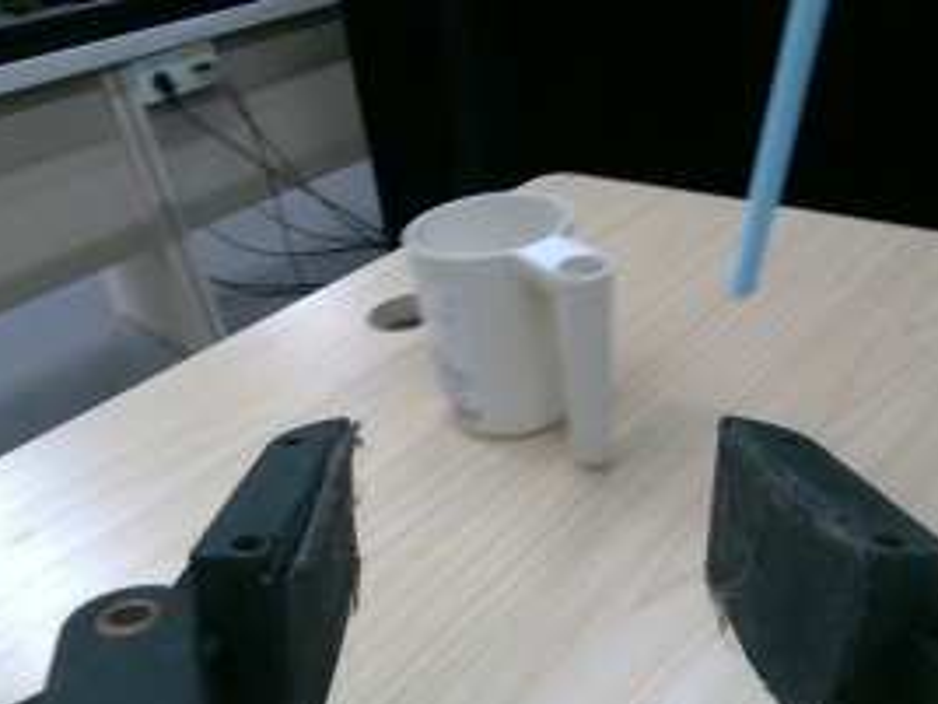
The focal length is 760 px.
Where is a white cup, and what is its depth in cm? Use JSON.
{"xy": [516, 281], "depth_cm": 31.0}
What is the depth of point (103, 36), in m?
1.009
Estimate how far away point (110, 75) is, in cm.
133.5
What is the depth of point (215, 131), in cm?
148.6
